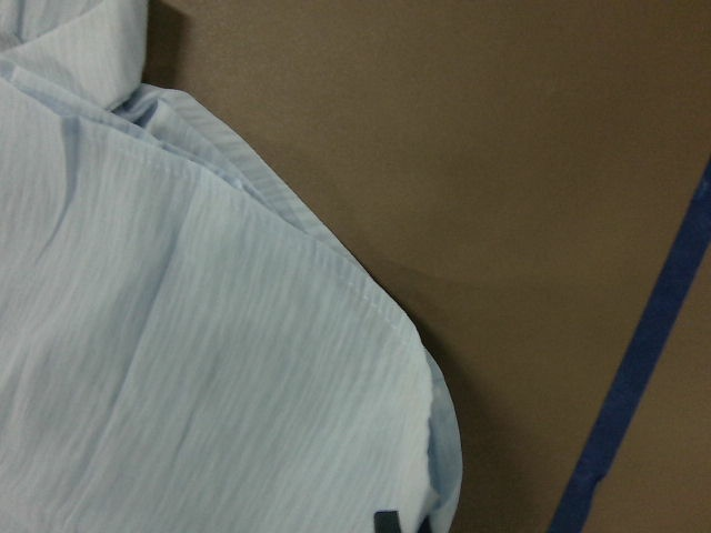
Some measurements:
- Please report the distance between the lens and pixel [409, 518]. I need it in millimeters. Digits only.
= 154
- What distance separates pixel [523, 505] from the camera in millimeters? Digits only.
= 180
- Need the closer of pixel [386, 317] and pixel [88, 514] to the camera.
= pixel [386, 317]
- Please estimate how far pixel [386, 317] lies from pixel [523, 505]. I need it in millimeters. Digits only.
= 82
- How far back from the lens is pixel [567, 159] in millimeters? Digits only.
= 174
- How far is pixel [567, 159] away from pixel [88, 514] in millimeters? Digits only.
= 233
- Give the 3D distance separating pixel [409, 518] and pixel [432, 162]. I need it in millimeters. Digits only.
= 117
